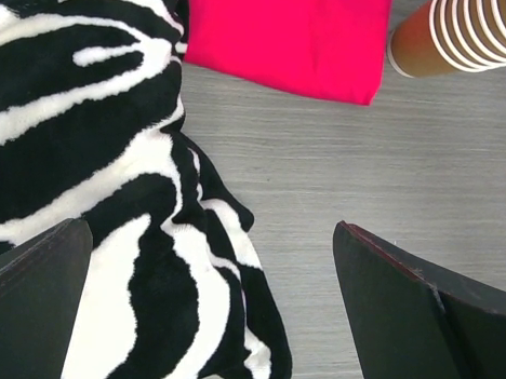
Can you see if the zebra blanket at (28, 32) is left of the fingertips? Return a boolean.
True
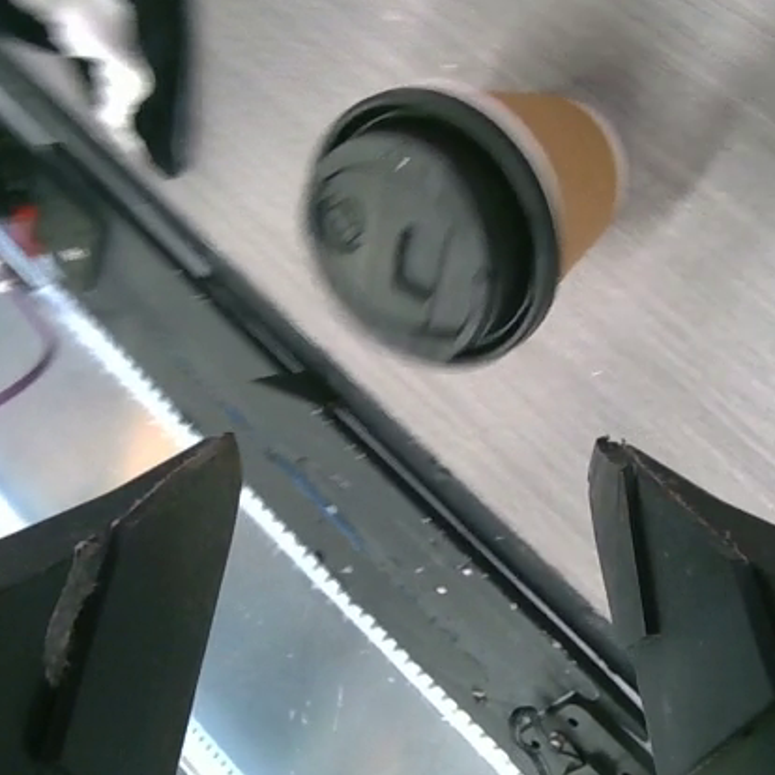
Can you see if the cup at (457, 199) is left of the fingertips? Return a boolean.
False
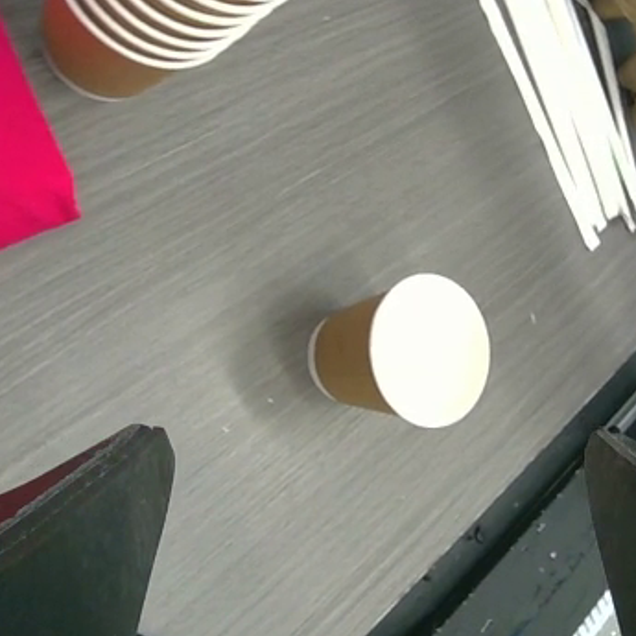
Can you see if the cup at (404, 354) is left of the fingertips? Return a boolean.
False
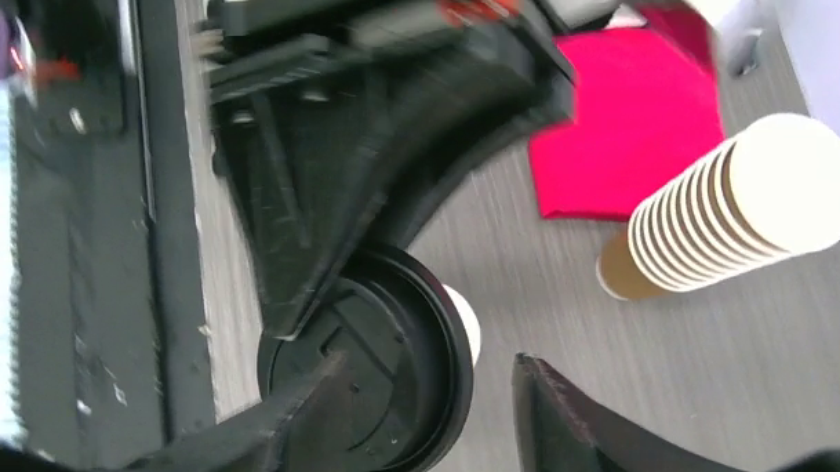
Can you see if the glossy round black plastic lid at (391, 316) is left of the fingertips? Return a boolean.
True
